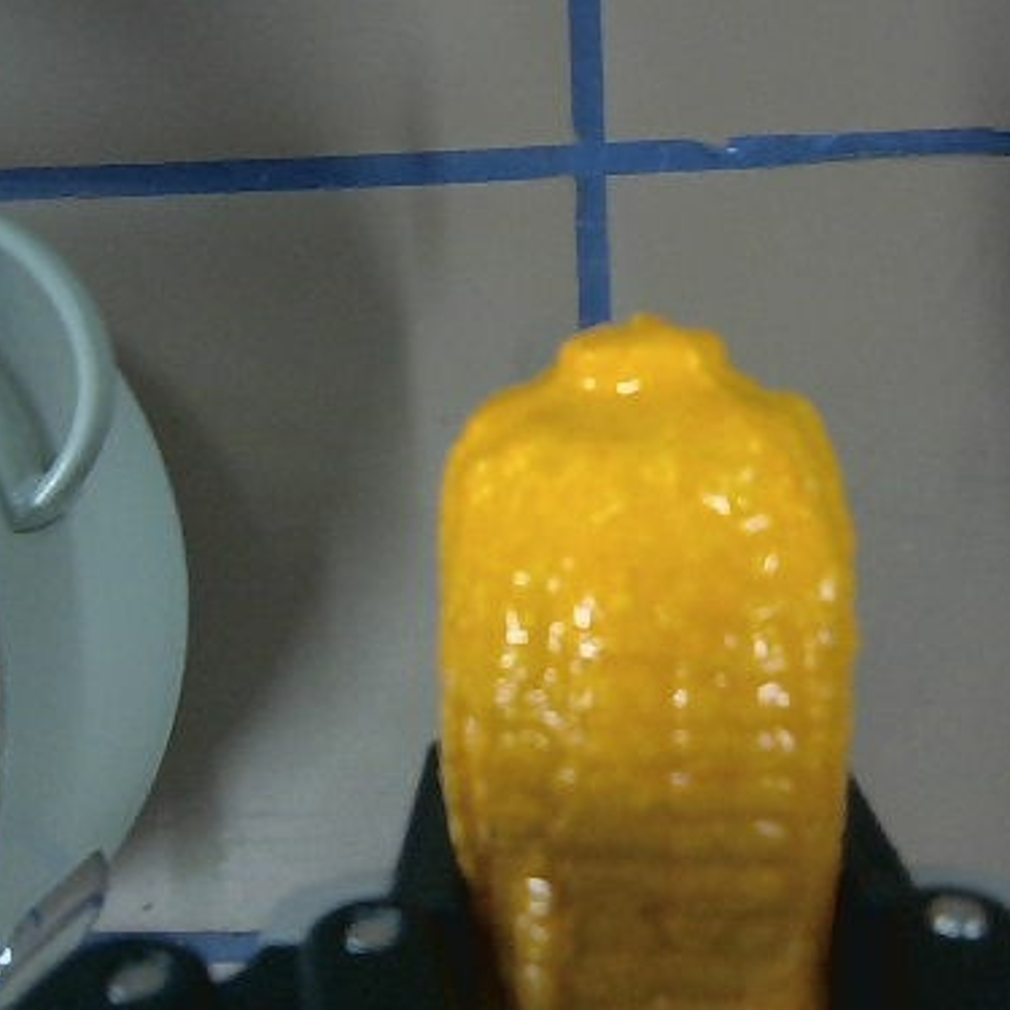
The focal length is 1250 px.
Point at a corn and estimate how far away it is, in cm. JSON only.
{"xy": [647, 537], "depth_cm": 13.1}
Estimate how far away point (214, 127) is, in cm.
37.6
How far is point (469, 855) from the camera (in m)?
0.132
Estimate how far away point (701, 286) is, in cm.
37.1
